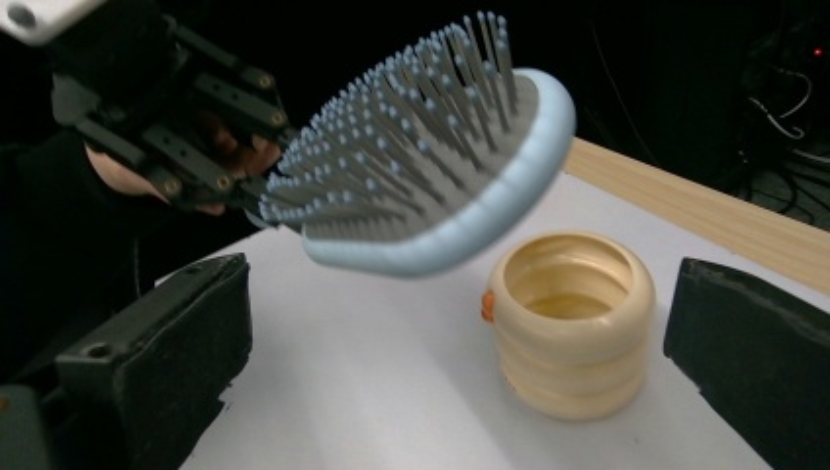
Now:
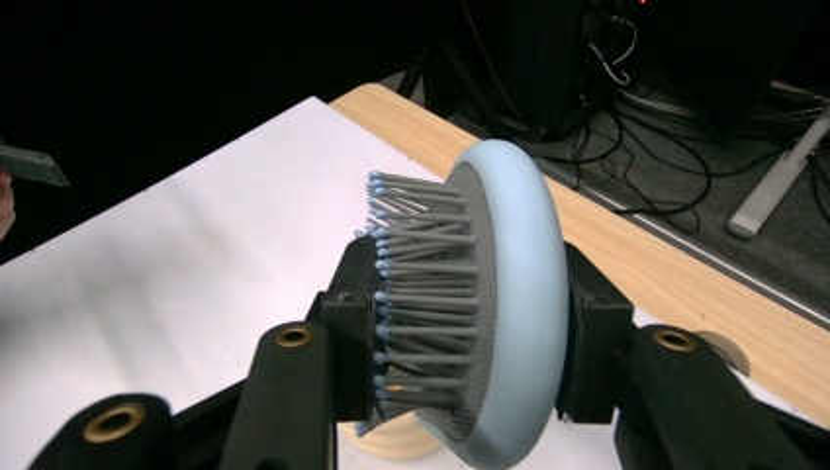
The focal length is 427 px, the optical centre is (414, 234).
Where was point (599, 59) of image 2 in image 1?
[763, 112]
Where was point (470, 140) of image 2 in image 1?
[627, 161]
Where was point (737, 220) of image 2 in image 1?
out of view
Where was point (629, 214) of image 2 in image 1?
hidden
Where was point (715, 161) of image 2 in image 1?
out of view
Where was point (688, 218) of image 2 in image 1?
out of view
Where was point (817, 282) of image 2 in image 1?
out of view
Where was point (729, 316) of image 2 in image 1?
out of view
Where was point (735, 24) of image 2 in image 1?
out of view
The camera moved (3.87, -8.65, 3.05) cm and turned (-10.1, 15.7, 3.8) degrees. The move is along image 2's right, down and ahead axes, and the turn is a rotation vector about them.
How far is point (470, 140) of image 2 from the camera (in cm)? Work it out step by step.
Match in image 1: (627, 161)
Lens distortion: small
Corrected for the turn = (627, 161) rotated by (10.1, -15.7, -3.8) degrees = (494, 81)
Parallax in y = 81 - 140 = -59 px
Pixels from centre = 81 - 234 = -153 px
Depth = (focal length * move down - pixels from centre * move ahead) / parallax = (427 * (-8.65) - (-153) * 3.05) / (-59) = (-3693.55 - (-466.65)) / (-59) = -3226.9 / (-59) = 54.7 cm
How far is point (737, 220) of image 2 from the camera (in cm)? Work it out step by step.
Match in image 1: out of view, so can't triangulate
Depth by eye ≈ 117.8 cm
